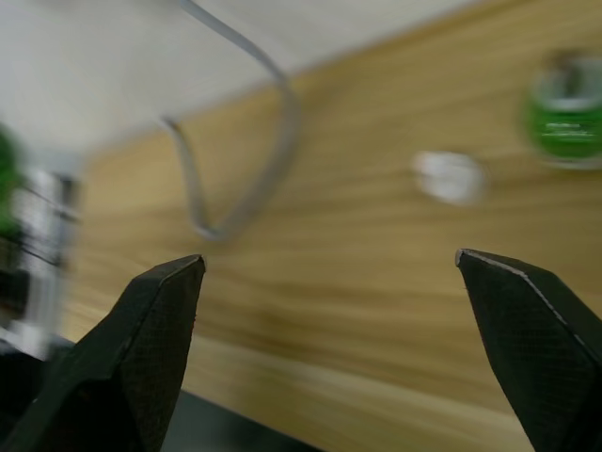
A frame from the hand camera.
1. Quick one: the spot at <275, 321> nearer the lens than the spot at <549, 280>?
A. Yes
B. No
B.
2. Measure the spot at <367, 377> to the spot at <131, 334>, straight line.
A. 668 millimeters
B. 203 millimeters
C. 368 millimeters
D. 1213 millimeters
B.
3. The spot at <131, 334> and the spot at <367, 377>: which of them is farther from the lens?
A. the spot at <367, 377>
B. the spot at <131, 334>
A.
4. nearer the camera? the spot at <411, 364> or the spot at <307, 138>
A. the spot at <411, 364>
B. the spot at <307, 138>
A.
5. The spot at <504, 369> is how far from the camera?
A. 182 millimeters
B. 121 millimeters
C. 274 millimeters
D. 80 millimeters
D.
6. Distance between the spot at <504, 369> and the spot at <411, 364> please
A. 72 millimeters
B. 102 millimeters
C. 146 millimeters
C.
